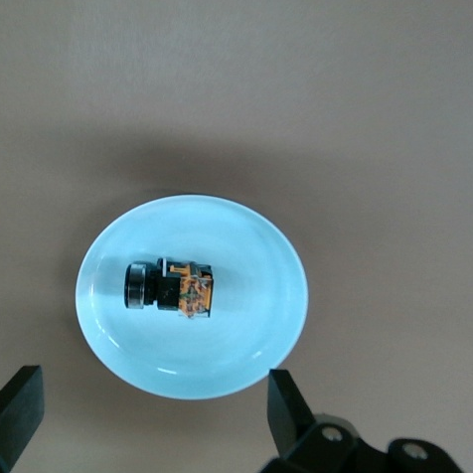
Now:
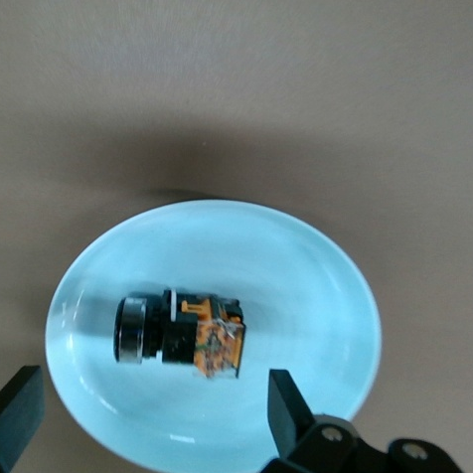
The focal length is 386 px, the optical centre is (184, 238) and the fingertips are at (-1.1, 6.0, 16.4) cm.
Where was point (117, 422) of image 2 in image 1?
[124, 357]
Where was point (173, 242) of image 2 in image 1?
[165, 225]
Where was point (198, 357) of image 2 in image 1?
[181, 302]
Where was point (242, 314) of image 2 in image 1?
[212, 273]
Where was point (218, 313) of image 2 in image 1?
[195, 272]
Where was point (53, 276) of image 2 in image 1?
[80, 251]
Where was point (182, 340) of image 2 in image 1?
[170, 290]
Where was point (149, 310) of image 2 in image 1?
[148, 272]
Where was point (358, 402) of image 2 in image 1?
[293, 338]
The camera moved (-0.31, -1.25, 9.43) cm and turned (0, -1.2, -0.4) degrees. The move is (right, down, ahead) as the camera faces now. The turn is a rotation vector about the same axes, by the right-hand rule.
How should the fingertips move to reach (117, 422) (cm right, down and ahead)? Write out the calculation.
Match in image 1: (124, 357)
Lens distortion: small
With the camera's turn undone = (124, 357) rotated by (0, 1.2, 0.4) degrees = (131, 356)
Parallax in y = 356 - 422 = -66 px
Pixels from centre = 356 - 238 = 118 px
Depth = (focal length × move down - pixels from centre × move ahead) / parallax = (386 × (-1.25) - 118 × 9.43) / (-66) = (-482.5 - 1112.74) / (-66) = -1595.24 / (-66) = 24.2 cm
Right of the camera = (x - centre x) × depth / focal length = (117 - 184) × 24.2 / 386 = -4.2 cm
Down from the camera = (y - centre y) × depth / focal length = (422 - 238) × 24.2 / 386 = 11.5 cm
From the fingertips = (right, down, depth) - fingertips = (-4.2, 11.5, 24.2) - (-1.1, 6.0, 16.4) = (-3.1, 5.5, 7.8) cm
Would closing now pinch that exact spot? no
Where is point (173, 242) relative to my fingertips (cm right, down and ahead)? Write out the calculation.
Match in image 1: (165, 225)
Lens distortion: small
With the camera's turn undone = (165, 225) rotated by (0, 1.2, 0.4) degrees = (173, 225)
Parallax in y = 225 - 242 = -17 px
Pixels from centre = 225 - 238 = -13 px
Depth = (focal length × move down - pixels from centre × move ahead) / parallax = (386 × (-1.25) - (-13) × 9.43) / (-17) = (-482.5 - (-122.59)) / (-17) = -359.91 / (-17) = 21.2 cm
Right of the camera = (x - centre x) × depth / focal length = (173 - 184) × 21.2 / 386 = -0.6 cm
Down from the camera = (y - centre y) × depth / focal length = (242 - 238) × 21.2 / 386 = 0.2 cm
From the fingertips = (right, down, depth) - fingertips = (-0.6, 0.2, 21.2) - (-1.1, 6.0, 16.4) = (0.5, -5.8, 4.8) cm
Would closing now pinch that exact spot? no
